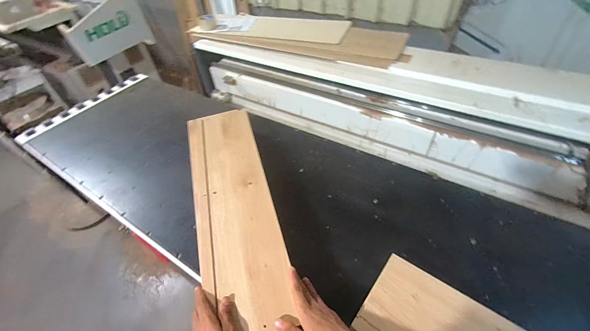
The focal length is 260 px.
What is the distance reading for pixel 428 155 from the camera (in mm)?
1062

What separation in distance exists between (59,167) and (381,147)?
49.44 inches

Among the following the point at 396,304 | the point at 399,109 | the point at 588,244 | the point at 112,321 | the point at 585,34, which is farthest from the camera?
the point at 112,321

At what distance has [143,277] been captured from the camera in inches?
57.34

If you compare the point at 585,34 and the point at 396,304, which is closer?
the point at 396,304

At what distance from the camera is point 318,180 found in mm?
789

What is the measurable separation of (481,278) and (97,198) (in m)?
1.062

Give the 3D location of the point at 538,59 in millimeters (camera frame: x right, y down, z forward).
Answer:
(1272, -556, 1354)

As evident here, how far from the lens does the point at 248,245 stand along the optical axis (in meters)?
0.548

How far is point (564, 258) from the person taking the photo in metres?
0.598

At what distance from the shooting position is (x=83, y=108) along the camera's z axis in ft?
3.803

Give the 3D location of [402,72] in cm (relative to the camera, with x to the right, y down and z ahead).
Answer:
(40.8, -35.4, 97.4)

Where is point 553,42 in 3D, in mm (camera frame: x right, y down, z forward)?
(1278, -608, 1280)

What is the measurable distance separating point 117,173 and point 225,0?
5.856ft

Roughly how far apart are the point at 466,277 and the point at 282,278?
1.408ft

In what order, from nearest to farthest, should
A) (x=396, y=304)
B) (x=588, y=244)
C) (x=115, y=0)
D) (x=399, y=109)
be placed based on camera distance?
(x=396, y=304)
(x=588, y=244)
(x=399, y=109)
(x=115, y=0)

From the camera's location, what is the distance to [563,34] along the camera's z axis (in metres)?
1.243

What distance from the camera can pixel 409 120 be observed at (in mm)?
1007

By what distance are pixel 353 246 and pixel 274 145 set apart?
1.422 ft

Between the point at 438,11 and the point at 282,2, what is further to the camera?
the point at 282,2

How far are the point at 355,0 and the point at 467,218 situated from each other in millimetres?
1478

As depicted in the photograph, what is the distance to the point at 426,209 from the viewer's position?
712 millimetres
